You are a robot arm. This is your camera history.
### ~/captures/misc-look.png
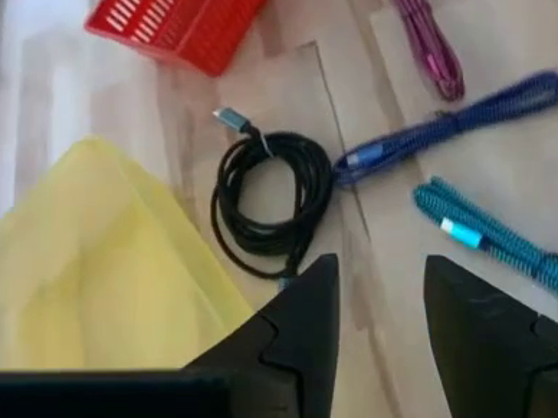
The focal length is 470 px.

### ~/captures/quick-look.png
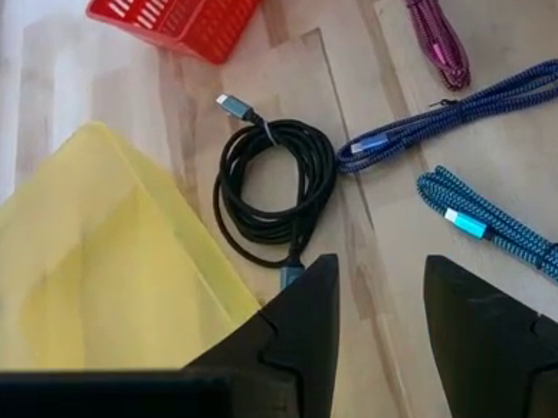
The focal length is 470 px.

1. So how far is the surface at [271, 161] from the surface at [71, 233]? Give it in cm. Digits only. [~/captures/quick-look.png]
17.3
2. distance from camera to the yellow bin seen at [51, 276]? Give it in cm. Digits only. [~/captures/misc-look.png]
39.9
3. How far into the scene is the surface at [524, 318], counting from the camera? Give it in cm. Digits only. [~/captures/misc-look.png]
6.9
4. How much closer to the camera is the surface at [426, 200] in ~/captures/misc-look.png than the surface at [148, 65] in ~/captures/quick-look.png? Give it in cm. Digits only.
15.3
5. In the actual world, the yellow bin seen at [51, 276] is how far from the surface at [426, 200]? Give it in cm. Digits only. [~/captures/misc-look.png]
30.3
